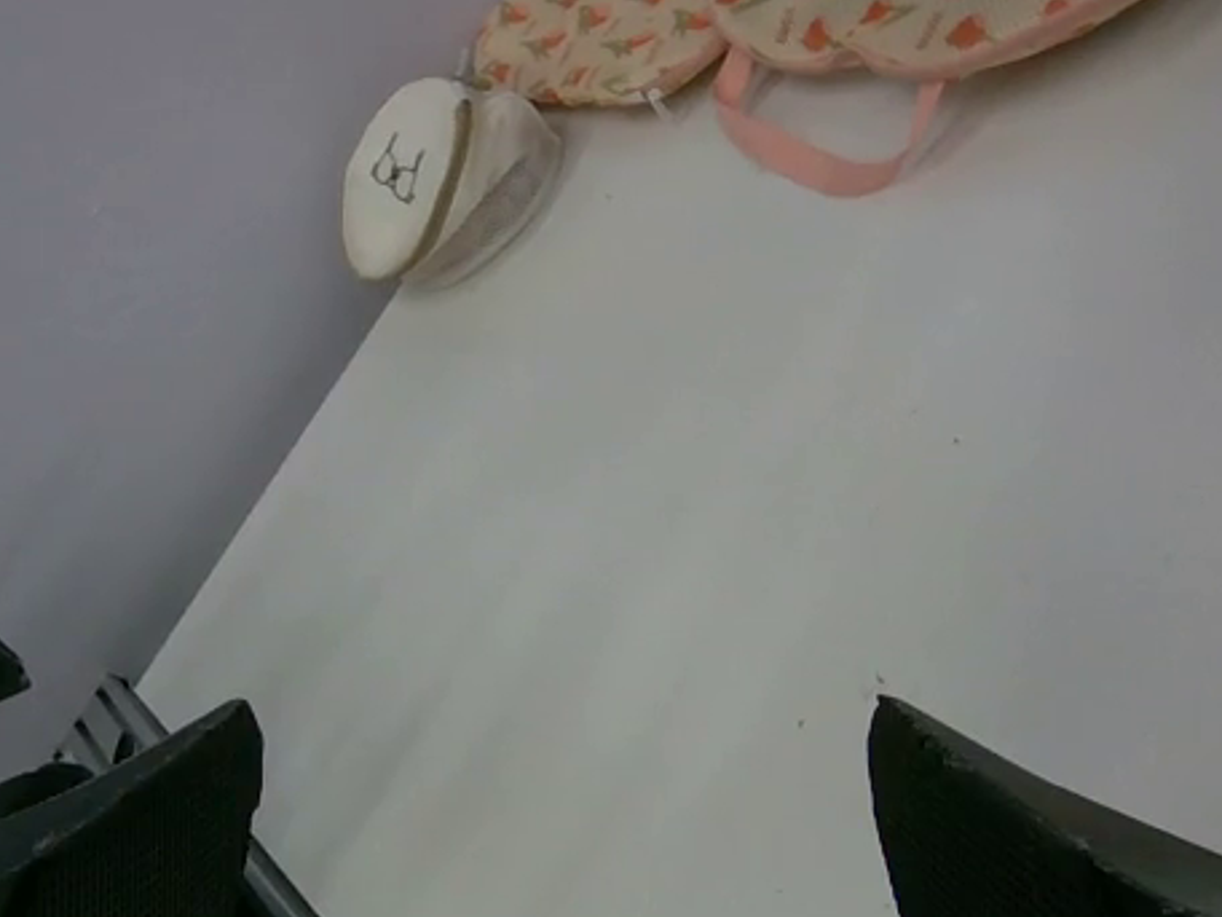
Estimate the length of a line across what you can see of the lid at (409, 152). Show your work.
Physical size ~ 14.8 cm
Edge pixels: (368, 276), (434, 78)
Size in the image = sqrt((434 - 368)**2 + (276 - 78)**2) = 209 px
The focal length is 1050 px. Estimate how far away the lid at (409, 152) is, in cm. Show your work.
Distance from the camera = focal length * physical size / size in the image = 1050 * 14.8 / 209 = 74.4 cm
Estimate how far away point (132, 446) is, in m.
0.81
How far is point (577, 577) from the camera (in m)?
0.55
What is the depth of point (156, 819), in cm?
11.1
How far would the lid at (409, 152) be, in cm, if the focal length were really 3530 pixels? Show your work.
Distance from the camera = focal length * physical size / size in the image = 3530 * 14.8 / 209 = 250.0 cm
